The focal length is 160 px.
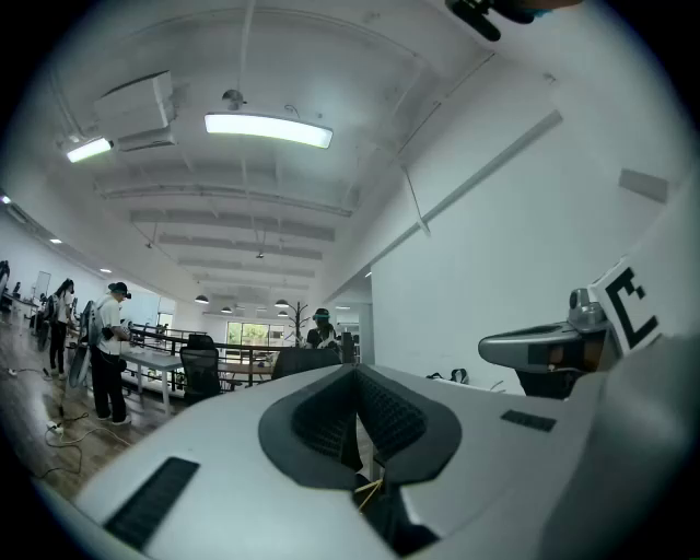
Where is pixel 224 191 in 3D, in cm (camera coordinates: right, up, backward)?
(-206.7, 144.6, -206.1)

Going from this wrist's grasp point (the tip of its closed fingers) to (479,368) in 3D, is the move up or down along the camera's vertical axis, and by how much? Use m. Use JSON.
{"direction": "down", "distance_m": 0.453}

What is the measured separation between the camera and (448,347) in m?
1.00

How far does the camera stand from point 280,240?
3.92m

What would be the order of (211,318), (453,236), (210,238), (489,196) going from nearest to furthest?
(489,196) → (453,236) → (210,238) → (211,318)

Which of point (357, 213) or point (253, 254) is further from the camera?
point (253, 254)

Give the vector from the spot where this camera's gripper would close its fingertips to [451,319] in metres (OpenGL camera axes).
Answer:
(0.654, -0.205, -0.916)

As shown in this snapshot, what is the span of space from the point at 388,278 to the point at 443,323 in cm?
82.8

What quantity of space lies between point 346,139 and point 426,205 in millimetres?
1397

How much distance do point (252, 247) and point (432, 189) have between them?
185.62 inches

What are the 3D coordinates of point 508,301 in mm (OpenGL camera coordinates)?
(820, -102, -694)

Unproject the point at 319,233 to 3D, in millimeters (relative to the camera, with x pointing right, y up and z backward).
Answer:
(-813, 1160, -3811)

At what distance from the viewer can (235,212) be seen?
294.6 cm

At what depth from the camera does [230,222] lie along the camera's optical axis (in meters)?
3.04

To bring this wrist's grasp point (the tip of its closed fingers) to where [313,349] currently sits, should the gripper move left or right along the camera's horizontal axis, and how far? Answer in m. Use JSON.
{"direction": "left", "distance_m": 0.228}

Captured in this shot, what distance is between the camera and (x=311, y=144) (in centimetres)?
125.2

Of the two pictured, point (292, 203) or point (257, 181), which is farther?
point (292, 203)

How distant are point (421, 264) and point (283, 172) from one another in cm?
235.2

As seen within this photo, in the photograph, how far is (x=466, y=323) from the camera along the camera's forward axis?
91.6cm

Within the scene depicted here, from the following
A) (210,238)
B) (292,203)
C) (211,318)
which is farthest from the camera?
(211,318)

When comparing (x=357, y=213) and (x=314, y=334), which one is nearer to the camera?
(x=314, y=334)

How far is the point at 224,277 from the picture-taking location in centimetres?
493.0

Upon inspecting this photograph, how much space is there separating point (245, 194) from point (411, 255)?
102.33 inches

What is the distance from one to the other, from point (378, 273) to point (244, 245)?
13.725 feet

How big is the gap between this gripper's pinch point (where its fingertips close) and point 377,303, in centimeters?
185.8

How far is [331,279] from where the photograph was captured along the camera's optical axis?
376.6 cm

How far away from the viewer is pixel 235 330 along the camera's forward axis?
487.3 cm
